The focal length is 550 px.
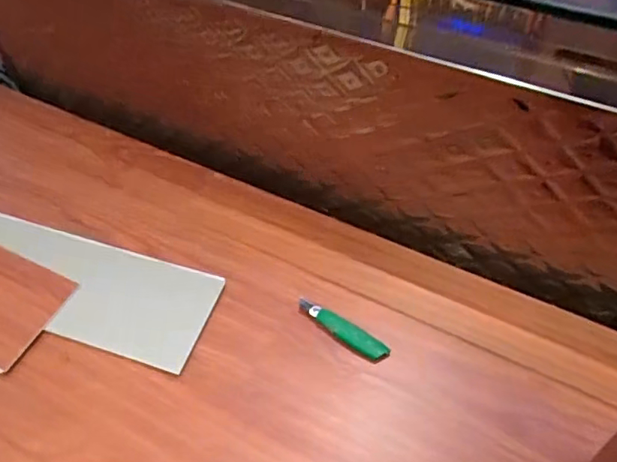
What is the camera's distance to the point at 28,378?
93.8cm

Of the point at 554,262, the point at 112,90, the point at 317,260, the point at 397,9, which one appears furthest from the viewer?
the point at 112,90

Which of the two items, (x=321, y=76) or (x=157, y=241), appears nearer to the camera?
(x=321, y=76)

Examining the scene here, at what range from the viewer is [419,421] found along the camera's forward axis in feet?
2.81

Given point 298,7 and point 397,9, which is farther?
point 298,7

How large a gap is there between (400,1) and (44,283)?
31.75 inches

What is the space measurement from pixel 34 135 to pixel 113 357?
72.4 cm

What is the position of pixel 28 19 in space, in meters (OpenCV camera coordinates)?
(-0.663, -0.501, 1.297)

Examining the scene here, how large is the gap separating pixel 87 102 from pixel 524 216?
1.04m

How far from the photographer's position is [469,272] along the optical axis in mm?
1042

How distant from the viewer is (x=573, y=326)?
0.98m

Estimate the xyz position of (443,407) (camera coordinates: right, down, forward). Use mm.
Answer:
(214, 281, 869)

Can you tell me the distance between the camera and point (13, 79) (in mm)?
1568

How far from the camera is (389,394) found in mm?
886

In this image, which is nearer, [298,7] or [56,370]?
[56,370]

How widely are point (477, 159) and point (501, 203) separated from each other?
102 millimetres

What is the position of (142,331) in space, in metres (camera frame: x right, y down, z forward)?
(-0.295, 0.178, 0.974)

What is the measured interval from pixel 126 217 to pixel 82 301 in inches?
8.68

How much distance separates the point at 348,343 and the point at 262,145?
1.522ft

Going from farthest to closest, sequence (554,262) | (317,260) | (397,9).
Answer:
(317,260)
(554,262)
(397,9)

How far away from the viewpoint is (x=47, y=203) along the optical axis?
120.1cm

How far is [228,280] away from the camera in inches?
41.16

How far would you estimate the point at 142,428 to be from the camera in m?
0.88
